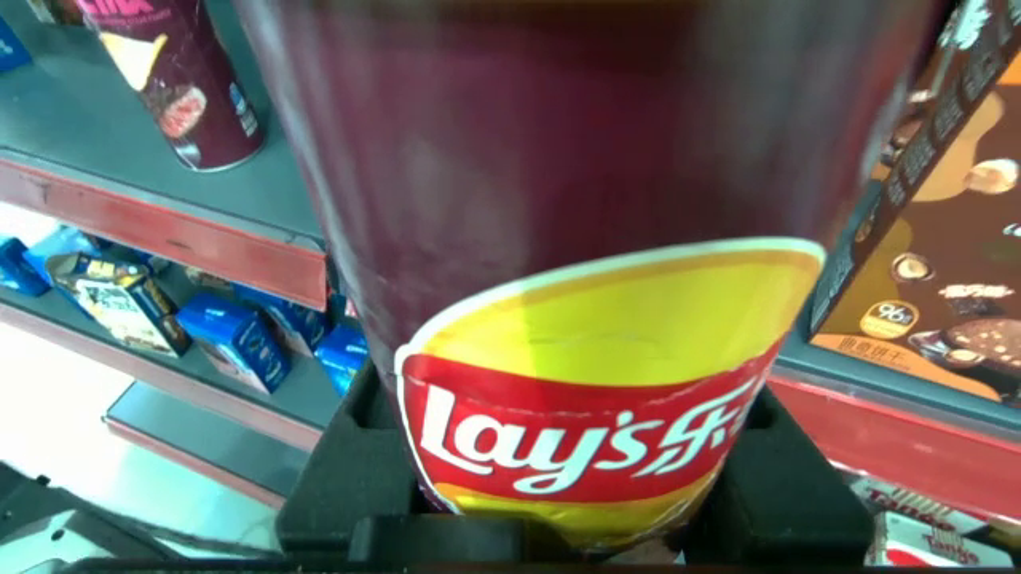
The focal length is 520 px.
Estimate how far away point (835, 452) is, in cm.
25.8
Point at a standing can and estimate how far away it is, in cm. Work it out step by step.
Position in the image: (176, 80)
Opposite edges: (138, 94), (218, 38)
Span in pixels = √((218 − 138)² + (94 − 38)²) = 98 px
Physical span ≈ 6.2 cm
Distance = focal length × physical span ÷ span in pixels = 520 × 6.2 ÷ 98 = 32.9 cm
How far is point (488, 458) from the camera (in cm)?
6.4
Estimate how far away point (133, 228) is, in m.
0.381
